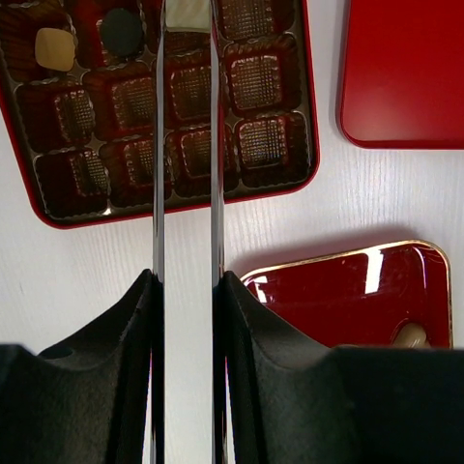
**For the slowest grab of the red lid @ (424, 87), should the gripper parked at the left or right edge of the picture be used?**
left

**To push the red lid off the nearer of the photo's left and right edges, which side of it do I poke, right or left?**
left

